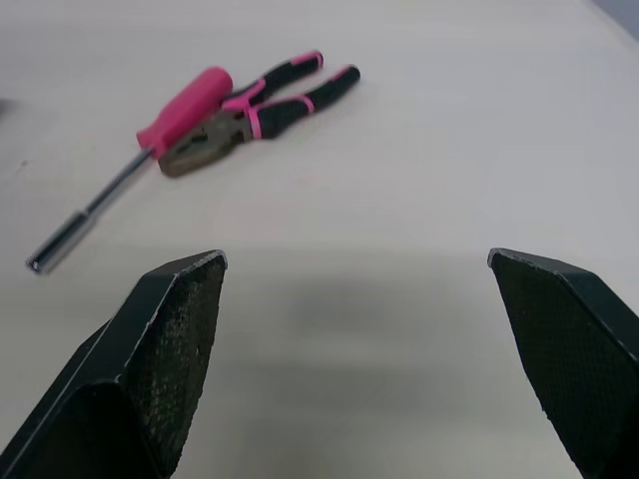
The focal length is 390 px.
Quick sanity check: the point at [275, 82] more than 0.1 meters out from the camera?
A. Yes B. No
A.
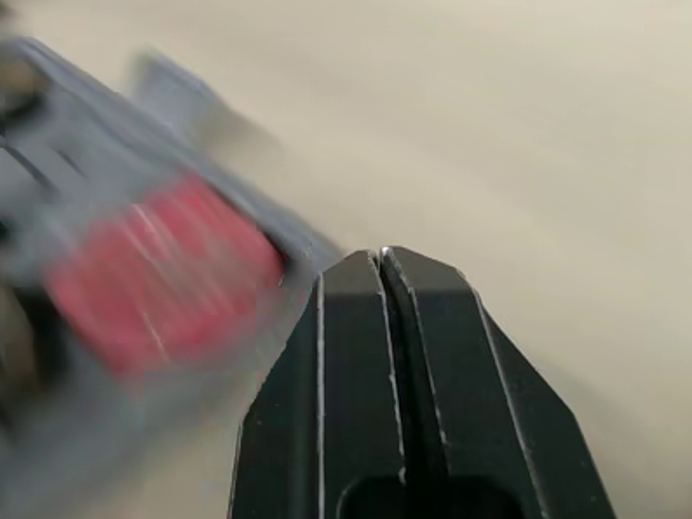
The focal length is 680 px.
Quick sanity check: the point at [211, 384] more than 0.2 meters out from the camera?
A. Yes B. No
B.
